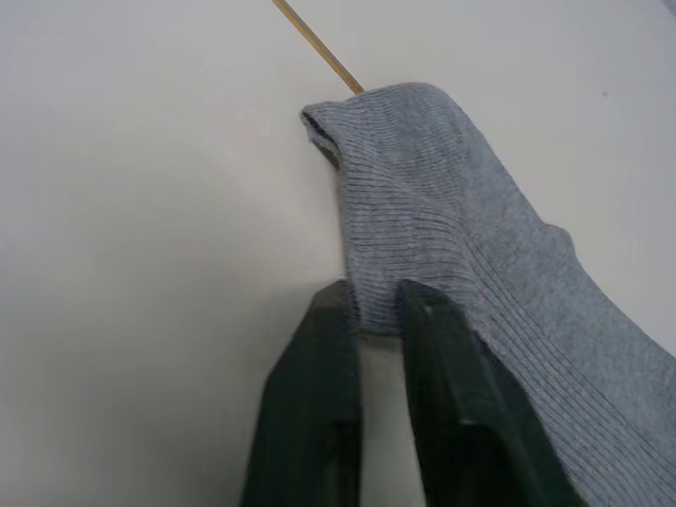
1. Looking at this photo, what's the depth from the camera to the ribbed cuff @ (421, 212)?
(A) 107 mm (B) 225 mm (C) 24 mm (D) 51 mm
(A)
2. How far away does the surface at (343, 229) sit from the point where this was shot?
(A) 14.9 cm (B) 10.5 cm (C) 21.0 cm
(B)
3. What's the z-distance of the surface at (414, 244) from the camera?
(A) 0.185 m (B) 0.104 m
(B)
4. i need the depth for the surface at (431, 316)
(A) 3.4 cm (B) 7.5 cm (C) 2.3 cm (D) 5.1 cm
(B)
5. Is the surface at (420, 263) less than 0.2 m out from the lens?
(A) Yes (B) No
(A)
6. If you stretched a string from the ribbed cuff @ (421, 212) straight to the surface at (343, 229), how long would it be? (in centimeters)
2.1 cm
